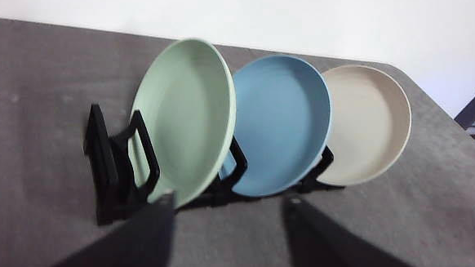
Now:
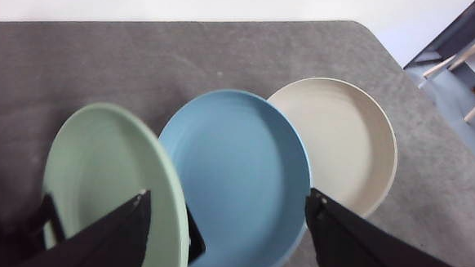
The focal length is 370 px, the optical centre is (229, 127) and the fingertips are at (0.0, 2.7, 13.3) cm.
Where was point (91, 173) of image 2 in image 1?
[167, 101]
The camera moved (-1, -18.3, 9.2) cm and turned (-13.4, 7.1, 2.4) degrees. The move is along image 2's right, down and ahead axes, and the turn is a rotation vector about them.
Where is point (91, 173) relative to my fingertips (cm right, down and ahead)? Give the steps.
In image 1: (167, 101)
Lens distortion: small
With the camera's turn undone = (167, 101) rotated by (13.4, -7.1, -2.4) degrees = (111, 13)
Shift in y = 13 - 173 = -160 px
Pixels from centre = 13 - 127 = -114 px
Depth = (focal length * move down - pixels from centre * move ahead) / shift = (370 * (-18.3) - (-114) * 9.2) / (-160) = (-6771 - (-1048.8)) / (-160) = -5722.2 / (-160) = 35.8 cm
Right of the camera = (x - centre x) * depth / focal length = (91 - 229) * 35.8 / 370 = -13.4 cm
Down from the camera = (y - centre y) * depth / focal length = (173 - 127) * 35.8 / 370 = 4.5 cm
From the fingertips = (right, down, depth) - fingertips = (-13.4, 4.5, 35.8) - (0.0, 2.7, 13.3) = (-13.4, 1.8, 22.5) cm
Between the fingers? no
